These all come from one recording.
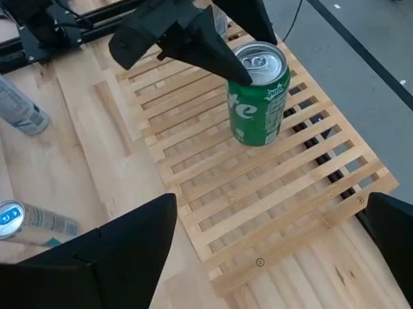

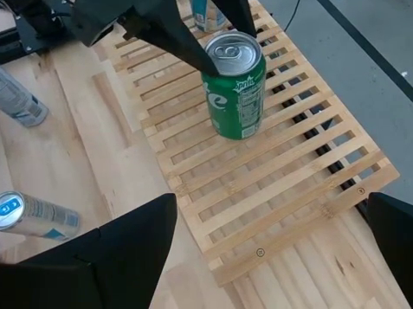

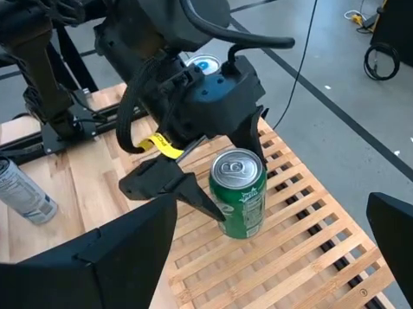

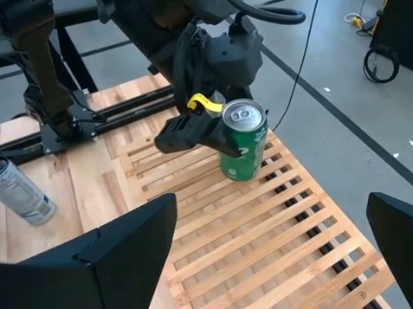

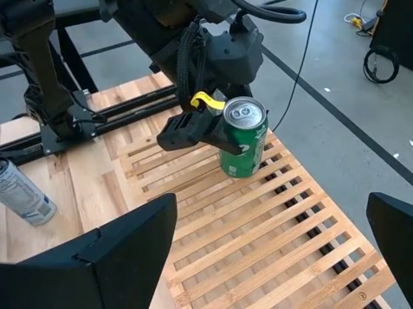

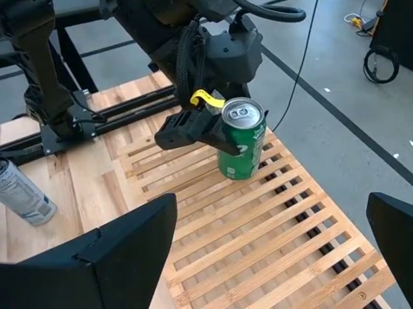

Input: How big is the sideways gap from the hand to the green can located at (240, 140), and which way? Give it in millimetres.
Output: left 22
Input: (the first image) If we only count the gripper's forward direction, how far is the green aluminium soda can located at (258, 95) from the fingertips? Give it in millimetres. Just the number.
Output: 173
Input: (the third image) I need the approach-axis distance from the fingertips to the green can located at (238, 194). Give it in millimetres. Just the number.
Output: 165
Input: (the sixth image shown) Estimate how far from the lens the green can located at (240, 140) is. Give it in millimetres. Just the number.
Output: 356
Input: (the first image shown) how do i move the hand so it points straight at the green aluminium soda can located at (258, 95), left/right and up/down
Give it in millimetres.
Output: left 2; up 14
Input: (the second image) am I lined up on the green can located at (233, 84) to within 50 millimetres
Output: Yes
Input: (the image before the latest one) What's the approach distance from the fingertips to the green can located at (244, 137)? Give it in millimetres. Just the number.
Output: 248
